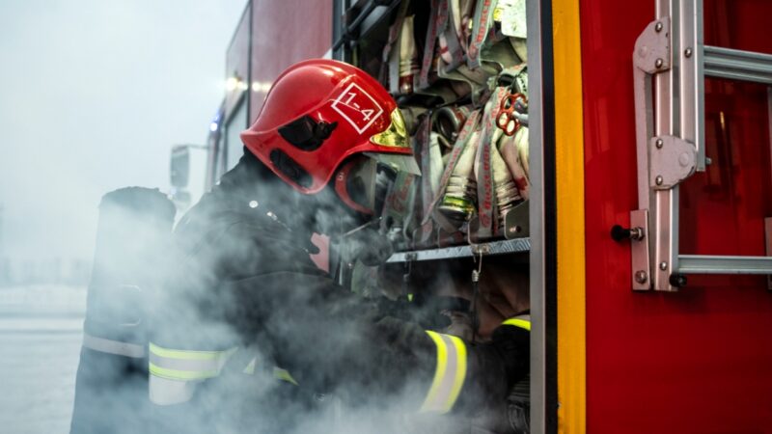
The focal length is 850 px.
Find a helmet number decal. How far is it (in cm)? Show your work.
Position in the image: (357, 107)
Edge pixels: (341, 93), (373, 122)
Apparent size = √((373 − 341)² + (122 − 93)²) = 43 px
Actual size ≈ 8.8 cm
Depth = focal length × actual size ÷ apparent size = 850 × 8.8 ÷ 43 = 174.0 cm
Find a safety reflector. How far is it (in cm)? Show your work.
Position in the image: (186, 363)
Edge pixels: (150, 363), (227, 360)
Apparent size = √((227 − 150)² + (363 − 360)²) = 77 px
Actual size ≈ 13.4 cm
Depth = focal length × actual size ÷ apparent size = 850 × 13.4 ÷ 77 = 147.9 cm
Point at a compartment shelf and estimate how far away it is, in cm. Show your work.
Position in the image: (463, 251)
Edge pixels: (388, 260), (529, 243)
Apparent size = √((529 − 388)² + (260 − 243)²) = 142 px
Actual size ≈ 29.4 cm
Depth = focal length × actual size ÷ apparent size = 850 × 29.4 ÷ 142 = 176.0 cm
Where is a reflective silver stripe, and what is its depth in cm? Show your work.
Position in the image: (446, 373)
Edge pixels: (439, 412), (453, 336)
Apparent size = √((453 − 439)² + (412 − 336)²) = 77 px
Actual size ≈ 13.1 cm
Depth = focal length × actual size ÷ apparent size = 850 × 13.1 ÷ 77 = 144.6 cm
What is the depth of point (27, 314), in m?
1.419
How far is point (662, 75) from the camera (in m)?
1.274
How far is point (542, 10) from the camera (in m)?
1.313
